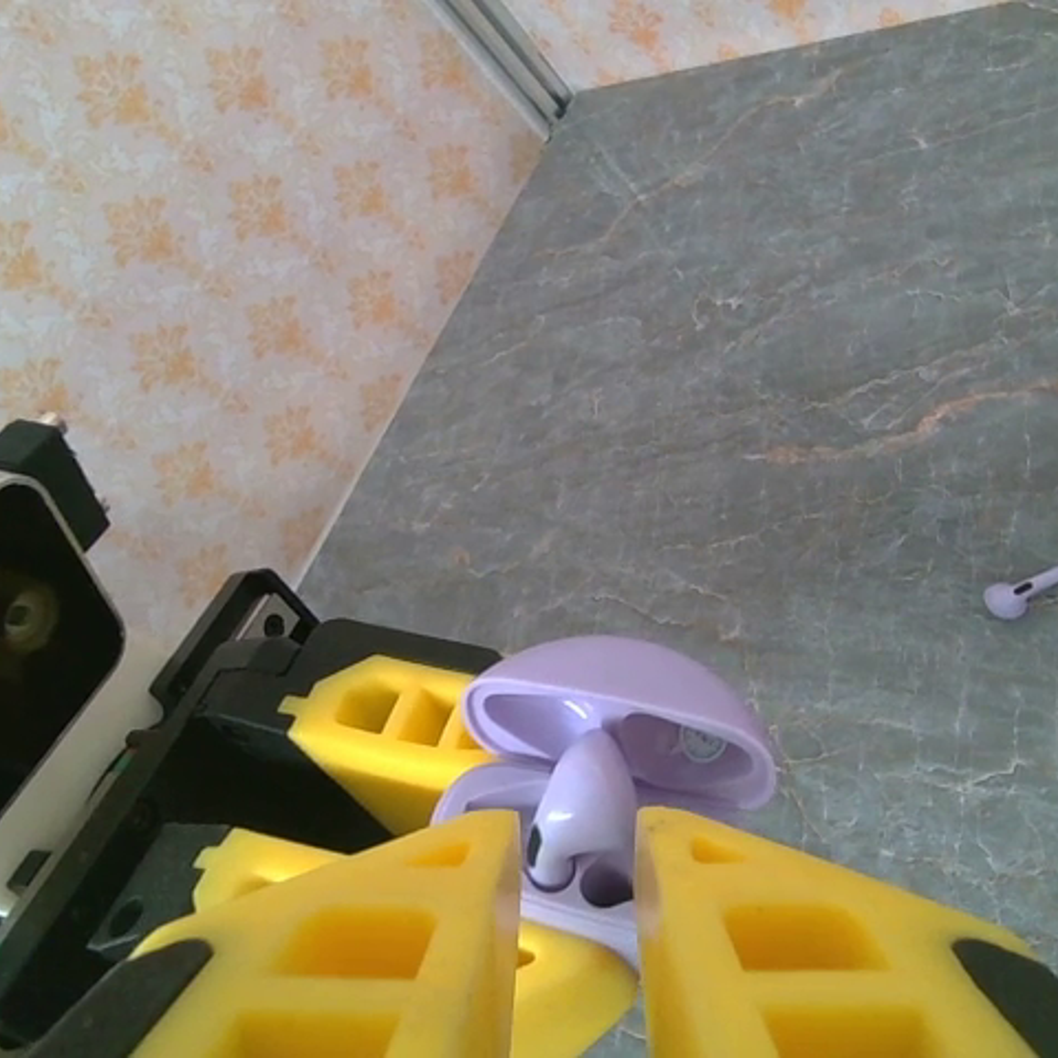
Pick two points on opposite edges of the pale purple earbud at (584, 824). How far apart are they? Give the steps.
Real span ≈ 2.1 cm
Edges: (565, 885), (613, 739)
Apparent span = √((613 - 565)² + (885 - 739)²) = 154 px
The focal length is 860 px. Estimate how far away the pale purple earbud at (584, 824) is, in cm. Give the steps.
Depth = focal length × real span / apparent span = 860 × 2.1 / 154 = 11.7 cm
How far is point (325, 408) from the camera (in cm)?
77.5
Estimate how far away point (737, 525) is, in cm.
46.0
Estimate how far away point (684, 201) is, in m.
0.612
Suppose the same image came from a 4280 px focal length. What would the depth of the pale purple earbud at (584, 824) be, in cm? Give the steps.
Depth = focal length × real span / apparent span = 4280 × 2.1 / 154 = 58.4 cm
